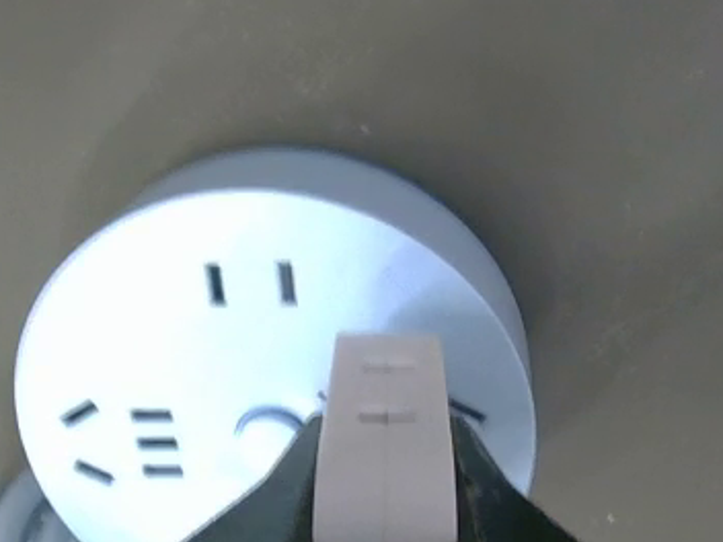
Prompt: Find how much deeper the round pale-blue socket seen at column 200, row 368 is than the white plug seen at column 387, row 522 in this image. Use a full sentence.
Response: Seen from the camera, the round pale-blue socket seen at column 200, row 368 lies further off than the white plug seen at column 387, row 522 by about 5.9 cm.

Prompt: Is point column 689, row 518 at a shallower depth than point column 323, row 350?
Response: No

Prompt: Which one is more in the foreground, point column 399, row 259 or point column 144, row 70? Use a full sentence.
Response: Of point column 399, row 259 and point column 144, row 70, the one in front from the camera's view is point column 399, row 259.

Prompt: For this image, determine the depth of point column 596, row 204. Use a full sentence.
Response: The distance from the camera to point column 596, row 204 is 15.6 cm.

Prompt: At what distance from the camera does point column 226, row 417 appear? Use a full sentence.
Response: The camera is separated from point column 226, row 417 by 15.2 cm.

